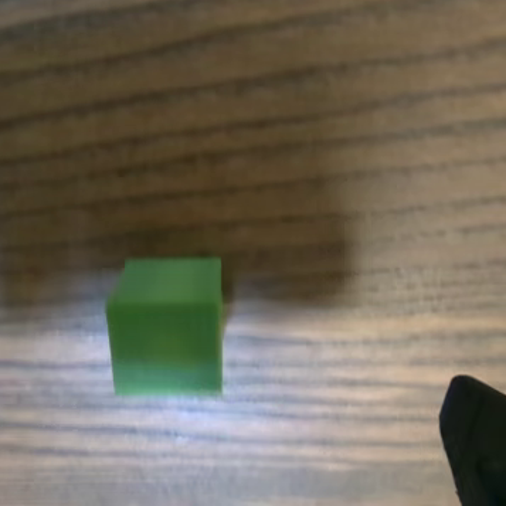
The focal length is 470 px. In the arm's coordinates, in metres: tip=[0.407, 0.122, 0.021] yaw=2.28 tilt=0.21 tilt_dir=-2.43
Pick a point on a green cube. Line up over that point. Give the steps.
Green cube: pixel (169, 325)
Where the gripper would land: (215, 373)
Gap right in the image: about -0.011 m
Gap up in the image: about 0.012 m
Image right, in the arm's axes = (cos(yaw), sin(yaw)) = (cos(2.28), sin(2.28)) = (-0.651, 0.759)
Image up, in the arm's axes = (-sin(yaw), cos(yaw)) = (-0.759, -0.651)
Move = gap right * image right + gap up * image up = -0.011 * (-0.651, 0.759) + 0.012 * (-0.759, -0.651) = (-0.002, -0.016) m
New position = tip + move = (0.407, 0.122) + (-0.002, -0.016) = (0.405, 0.106) m
Distance to move = sqrt((-0.002)^2 + (-0.016)^2) = 0.016 m
Lined up before the move (within 0.02 m)? 0.016 < 0.02, so yes
